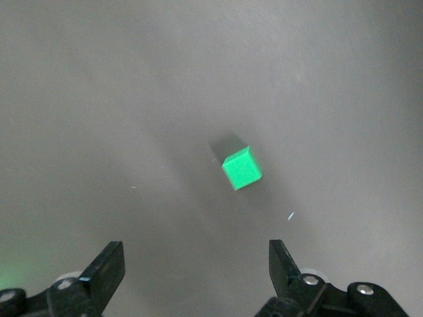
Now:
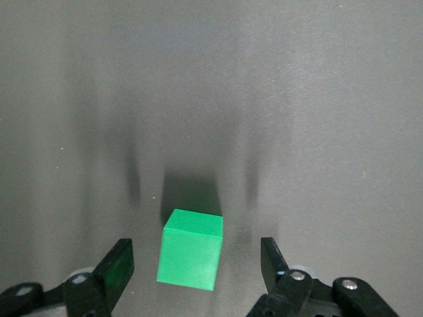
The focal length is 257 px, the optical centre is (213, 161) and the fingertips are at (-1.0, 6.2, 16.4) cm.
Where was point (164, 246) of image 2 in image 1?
[229, 175]
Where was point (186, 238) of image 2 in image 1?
[239, 161]
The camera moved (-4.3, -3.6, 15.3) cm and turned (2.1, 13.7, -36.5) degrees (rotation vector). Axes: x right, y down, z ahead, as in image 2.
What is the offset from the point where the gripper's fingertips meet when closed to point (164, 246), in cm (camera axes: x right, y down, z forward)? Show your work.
Match in image 1: (229, 175)
Lens distortion: small
Corrected for the turn = (229, 175) rotated by (-2.1, -13.7, 36.5) degrees = (156, 172)
Disparity in y = 172 - 246 = -74 px
Pixels from centre = 172 - 161 = 11 px
Depth = (focal length × move down - pixels from centre × move ahead) / disparity = (257 × (-3.6) - 11 × 15.3) / (-74) = (-925.2 - 168.3) / (-74) = -1093.5 / (-74) = 14.8 cm
Right of the camera = (x - centre x) × depth / focal length = (164 - 213) × 14.8 / 257 = -2.8 cm
Down from the camera = (y - centre y) × depth / focal length = (246 - 161) × 14.8 / 257 = 4.9 cm
From the fingertips = (right, down, depth) - fingertips = (-2.8, 4.9, 14.8) - (-1.0, 6.2, 16.4) = (-1.8, -1.3, -1.6) cm
Would closing now pinch that exact spot? maybe
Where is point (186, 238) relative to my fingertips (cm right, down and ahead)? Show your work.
Match in image 1: (239, 161)
Lens distortion: small
Corrected for the turn = (239, 161) rotated by (-2.1, -13.7, 36.5) degrees = (173, 166)
Disparity in y = 166 - 238 = -72 px
Pixels from centre = 166 - 161 = 5 px
Depth = (focal length × move down - pixels from centre × move ahead) / disparity = (257 × (-3.6) - 5 × 15.3) / (-72) = (-925.2 - 76.5) / (-72) = -1001.7 / (-72) = 13.9 cm
Right of the camera = (x - centre x) × depth / focal length = (186 - 213) × 13.9 / 257 = -1.5 cm
Down from the camera = (y - centre y) × depth / focal length = (238 - 161) × 13.9 / 257 = 4.2 cm
From the fingertips = (right, down, depth) - fingertips = (-1.5, 4.2, 13.9) - (-1.0, 6.2, 16.4) = (-0.5, -2.0, -2.5) cm
Would closing now pinch that exact spot? no
